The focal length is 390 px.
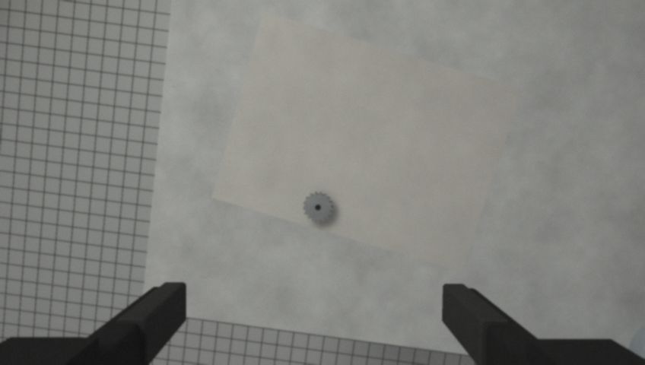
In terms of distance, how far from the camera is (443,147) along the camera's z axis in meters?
0.45

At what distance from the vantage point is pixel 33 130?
126.2cm

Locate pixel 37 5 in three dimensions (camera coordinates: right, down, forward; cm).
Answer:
(-89.9, -55.8, 123.1)

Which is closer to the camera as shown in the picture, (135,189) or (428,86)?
(428,86)

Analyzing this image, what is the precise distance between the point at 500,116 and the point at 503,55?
0.07 meters

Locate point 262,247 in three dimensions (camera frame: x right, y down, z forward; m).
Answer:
(-0.072, 0.078, 0.466)

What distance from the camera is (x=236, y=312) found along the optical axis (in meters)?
0.47

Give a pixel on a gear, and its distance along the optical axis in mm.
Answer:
[316,211], 447 mm

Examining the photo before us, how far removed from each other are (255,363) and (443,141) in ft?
3.75

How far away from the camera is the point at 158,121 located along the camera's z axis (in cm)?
125.5

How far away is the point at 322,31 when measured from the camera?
445mm

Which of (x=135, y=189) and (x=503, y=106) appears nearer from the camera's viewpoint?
(x=503, y=106)

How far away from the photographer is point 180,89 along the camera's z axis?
0.45m

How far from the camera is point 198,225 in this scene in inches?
18.28

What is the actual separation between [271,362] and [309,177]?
3.488 feet

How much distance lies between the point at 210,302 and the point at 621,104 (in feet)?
1.75

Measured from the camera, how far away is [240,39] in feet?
1.47
